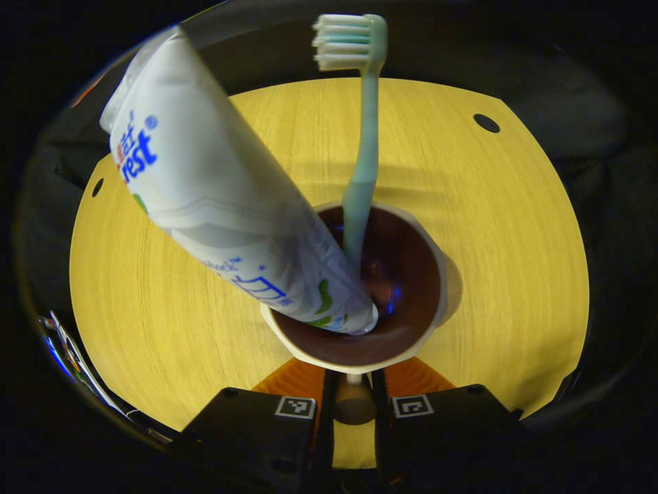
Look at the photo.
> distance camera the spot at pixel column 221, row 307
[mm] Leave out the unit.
184
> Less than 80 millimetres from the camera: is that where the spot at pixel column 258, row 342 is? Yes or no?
no
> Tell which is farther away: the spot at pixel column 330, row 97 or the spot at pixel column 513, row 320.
spot at pixel column 330, row 97
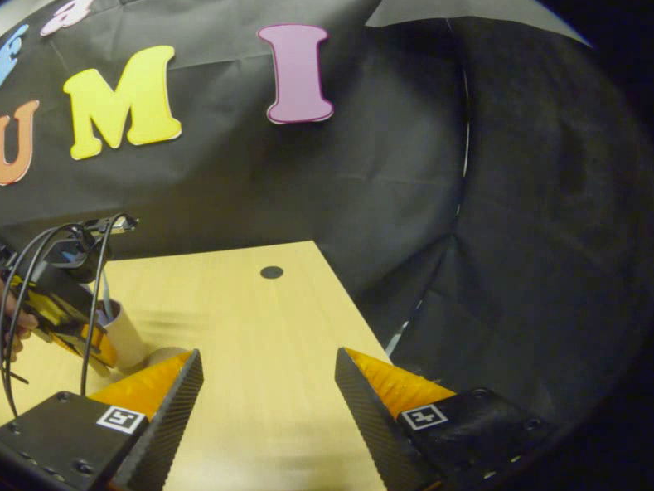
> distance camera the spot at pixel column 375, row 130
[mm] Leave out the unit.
625
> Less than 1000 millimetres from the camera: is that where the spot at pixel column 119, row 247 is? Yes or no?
yes
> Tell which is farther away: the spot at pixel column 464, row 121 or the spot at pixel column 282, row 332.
spot at pixel column 464, row 121
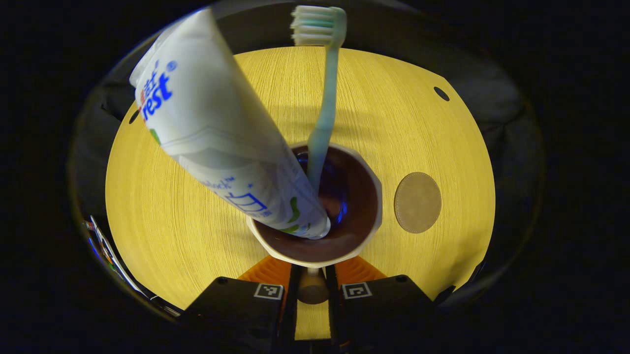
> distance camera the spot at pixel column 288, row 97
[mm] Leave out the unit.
190
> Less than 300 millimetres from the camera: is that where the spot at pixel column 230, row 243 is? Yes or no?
yes
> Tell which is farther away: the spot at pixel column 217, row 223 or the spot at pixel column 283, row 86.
spot at pixel column 283, row 86
